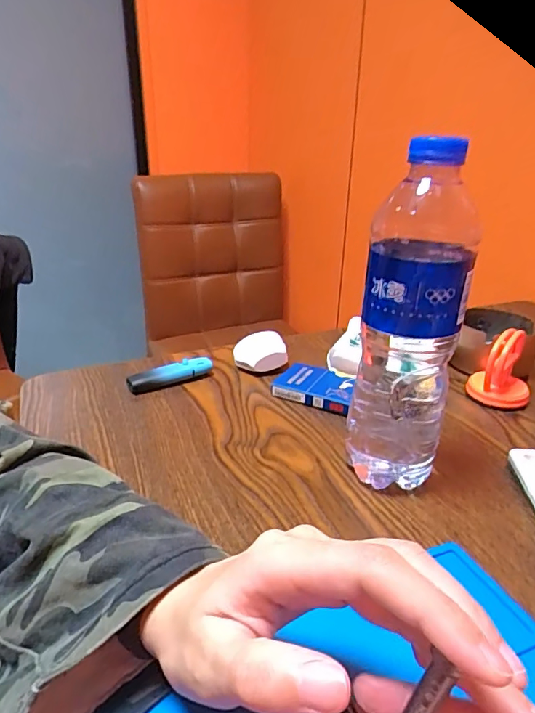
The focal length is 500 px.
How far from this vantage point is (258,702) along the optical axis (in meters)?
0.134

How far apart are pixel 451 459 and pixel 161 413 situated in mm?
245

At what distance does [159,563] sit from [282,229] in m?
1.296

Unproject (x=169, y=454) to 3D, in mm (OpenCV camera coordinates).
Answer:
(-77, 77, 386)

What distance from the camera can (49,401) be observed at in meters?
0.458

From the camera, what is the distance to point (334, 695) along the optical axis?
0.130 meters

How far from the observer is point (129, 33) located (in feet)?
3.801

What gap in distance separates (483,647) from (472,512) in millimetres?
226

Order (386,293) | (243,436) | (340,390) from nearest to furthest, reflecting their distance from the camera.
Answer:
(386,293) < (243,436) < (340,390)

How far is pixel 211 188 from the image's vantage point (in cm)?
131.5

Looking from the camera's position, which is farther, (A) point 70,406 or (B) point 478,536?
(A) point 70,406

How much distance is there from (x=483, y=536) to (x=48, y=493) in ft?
0.864

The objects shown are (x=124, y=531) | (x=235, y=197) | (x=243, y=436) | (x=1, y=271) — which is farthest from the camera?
(x=235, y=197)

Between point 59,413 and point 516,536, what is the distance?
0.371 m

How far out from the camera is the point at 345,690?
0.130 meters

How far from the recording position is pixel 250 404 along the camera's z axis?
45.5cm

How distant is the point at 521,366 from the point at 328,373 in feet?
0.637

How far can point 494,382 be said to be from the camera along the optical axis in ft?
1.505

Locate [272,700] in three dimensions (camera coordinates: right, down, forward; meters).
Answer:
(0.001, 0.093, 0.134)

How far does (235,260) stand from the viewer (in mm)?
1382

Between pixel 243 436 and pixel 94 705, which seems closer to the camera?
pixel 94 705

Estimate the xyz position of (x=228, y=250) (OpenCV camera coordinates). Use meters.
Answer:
(-0.107, -0.292, 1.369)

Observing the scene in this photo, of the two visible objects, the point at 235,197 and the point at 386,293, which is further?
the point at 235,197
